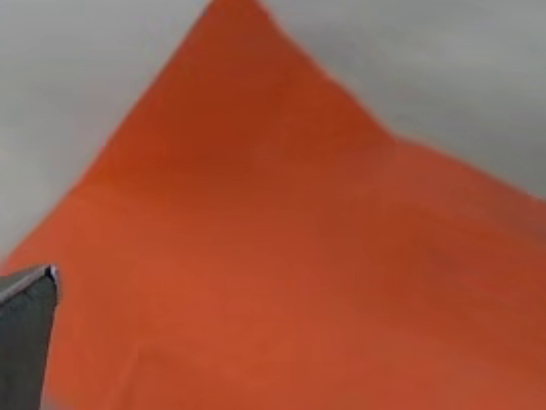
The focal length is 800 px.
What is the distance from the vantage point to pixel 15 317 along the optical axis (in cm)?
8.4

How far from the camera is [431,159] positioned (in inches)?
9.85

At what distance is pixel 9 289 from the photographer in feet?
0.283

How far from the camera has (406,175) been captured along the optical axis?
9.49 inches
